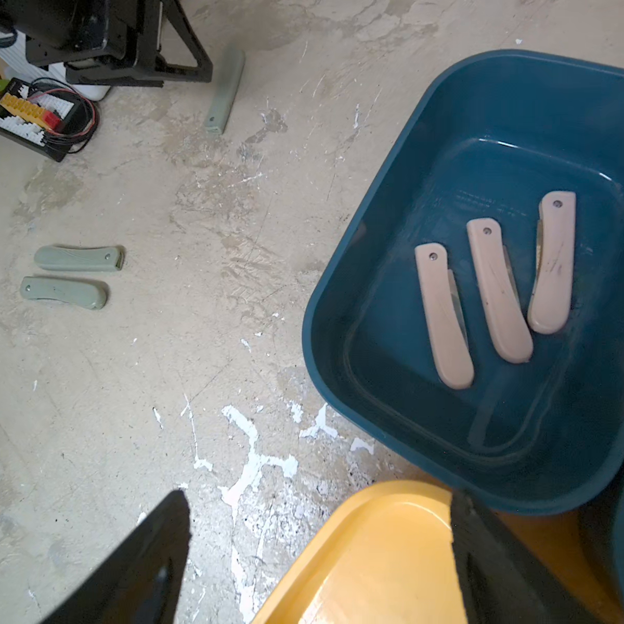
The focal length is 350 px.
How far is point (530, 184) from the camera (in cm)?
26.3
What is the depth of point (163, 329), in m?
0.305
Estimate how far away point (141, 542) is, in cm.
7.4
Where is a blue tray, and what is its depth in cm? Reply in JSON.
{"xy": [524, 124], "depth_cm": 25.5}
